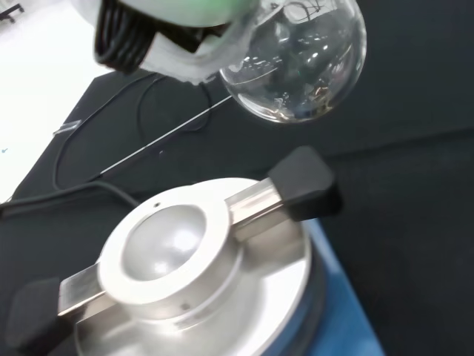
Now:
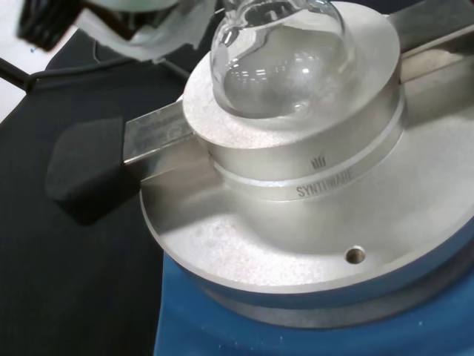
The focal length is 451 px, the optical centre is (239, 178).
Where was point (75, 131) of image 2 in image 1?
[25, 291]
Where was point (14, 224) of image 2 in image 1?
out of view
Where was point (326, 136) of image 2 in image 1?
[185, 290]
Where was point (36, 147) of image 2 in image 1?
[5, 274]
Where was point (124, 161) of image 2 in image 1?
[58, 314]
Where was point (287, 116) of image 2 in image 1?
[162, 278]
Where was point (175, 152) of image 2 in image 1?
[96, 302]
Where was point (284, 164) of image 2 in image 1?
[163, 309]
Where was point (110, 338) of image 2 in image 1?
out of view
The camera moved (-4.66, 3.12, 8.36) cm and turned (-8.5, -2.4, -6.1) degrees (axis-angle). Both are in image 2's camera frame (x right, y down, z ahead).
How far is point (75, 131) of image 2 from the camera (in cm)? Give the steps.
Same point in image 1: (25, 291)
Lens distortion: small
Without the rotation = (25, 291) rotated by (8.5, 2.4, 6.1) degrees = (45, 199)
Parallax in y = 199 - 131 = 68 px
Pixels from centre = 199 - 178 = 21 px
Depth = (focal length * move down - pixels from centre * move ahead) / parallax = (451 * 3.12 - 21 * 8.36) / 68 = (1407.12 - 175.56) / 68 = 1231.56 / 68 = 18.1 cm
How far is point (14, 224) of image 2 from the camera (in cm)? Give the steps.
Same point in image 1: out of view, so can't triangulate
Estimated depth: about 35.6 cm
